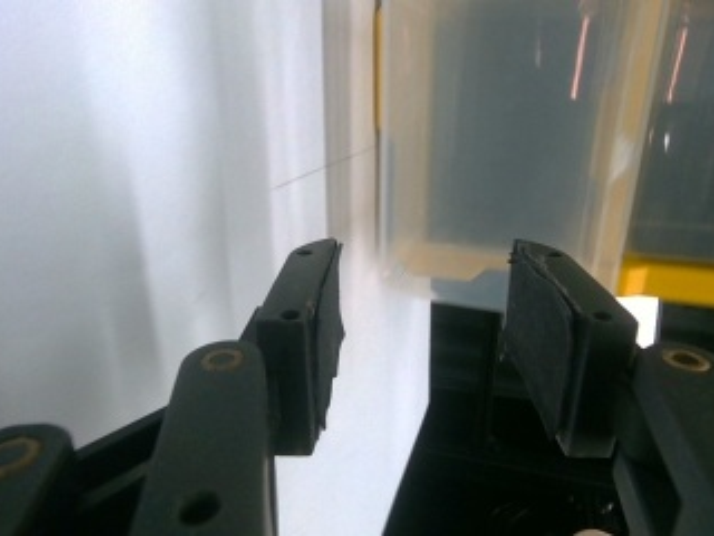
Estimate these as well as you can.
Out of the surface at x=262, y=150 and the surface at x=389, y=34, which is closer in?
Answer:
the surface at x=262, y=150
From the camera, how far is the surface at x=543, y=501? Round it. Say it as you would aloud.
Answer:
forty-nine inches
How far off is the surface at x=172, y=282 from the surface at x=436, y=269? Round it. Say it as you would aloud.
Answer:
six inches
